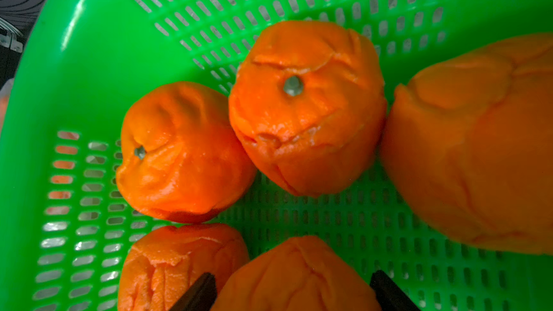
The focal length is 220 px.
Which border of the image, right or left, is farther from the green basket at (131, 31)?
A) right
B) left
A)

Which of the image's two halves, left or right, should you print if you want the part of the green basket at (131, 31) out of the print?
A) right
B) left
A)

